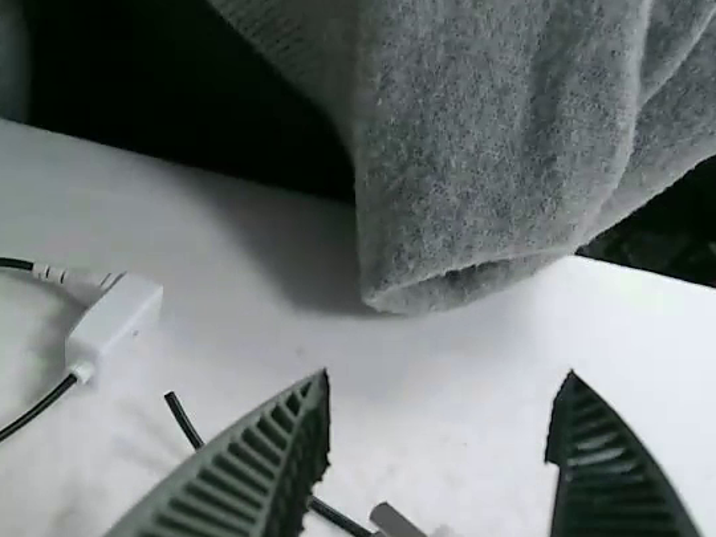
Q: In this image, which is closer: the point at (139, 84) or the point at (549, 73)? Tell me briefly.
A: the point at (549, 73)
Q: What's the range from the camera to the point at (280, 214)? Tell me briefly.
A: 34.4 centimeters, roughly.
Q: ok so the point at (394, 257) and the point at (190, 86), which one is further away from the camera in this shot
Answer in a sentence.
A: I'd go with the point at (190, 86).
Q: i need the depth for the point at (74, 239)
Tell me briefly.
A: 27.9 centimeters, roughly.
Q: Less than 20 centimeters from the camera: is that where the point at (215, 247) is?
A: no
